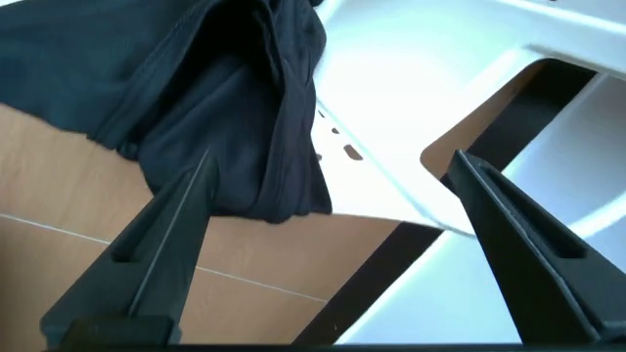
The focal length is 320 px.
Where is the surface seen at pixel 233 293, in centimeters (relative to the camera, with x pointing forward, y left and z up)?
(64.7, 16.0, -24.4)

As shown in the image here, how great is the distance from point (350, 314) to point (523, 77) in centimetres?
60.1

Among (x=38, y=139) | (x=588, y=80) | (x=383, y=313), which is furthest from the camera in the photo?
(x=383, y=313)

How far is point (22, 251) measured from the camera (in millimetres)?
489

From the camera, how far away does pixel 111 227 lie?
0.51 m

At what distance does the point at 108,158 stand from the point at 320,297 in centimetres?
51.5

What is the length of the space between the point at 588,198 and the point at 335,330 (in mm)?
536

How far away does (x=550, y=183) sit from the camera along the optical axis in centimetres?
51.9

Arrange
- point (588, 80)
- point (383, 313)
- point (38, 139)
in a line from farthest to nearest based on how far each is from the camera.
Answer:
point (383, 313), point (588, 80), point (38, 139)

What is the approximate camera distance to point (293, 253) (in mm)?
638

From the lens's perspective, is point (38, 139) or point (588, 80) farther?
point (588, 80)

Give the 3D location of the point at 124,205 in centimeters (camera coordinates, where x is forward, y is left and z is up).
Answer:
(49.8, 29.5, -4.9)

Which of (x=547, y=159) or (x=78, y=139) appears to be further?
(x=547, y=159)

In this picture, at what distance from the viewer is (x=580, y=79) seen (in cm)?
54.2

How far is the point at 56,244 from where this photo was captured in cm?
49.8

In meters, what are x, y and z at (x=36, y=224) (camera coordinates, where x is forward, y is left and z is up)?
(0.475, 0.418, -0.076)

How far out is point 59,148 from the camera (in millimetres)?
433

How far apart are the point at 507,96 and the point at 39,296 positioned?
3.046 feet

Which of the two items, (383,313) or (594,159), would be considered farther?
(383,313)

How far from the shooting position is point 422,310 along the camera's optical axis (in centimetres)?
60.1

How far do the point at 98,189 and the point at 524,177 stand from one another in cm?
70.3

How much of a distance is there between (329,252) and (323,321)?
19.8 cm

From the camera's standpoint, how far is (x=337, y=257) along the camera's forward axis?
0.68 meters
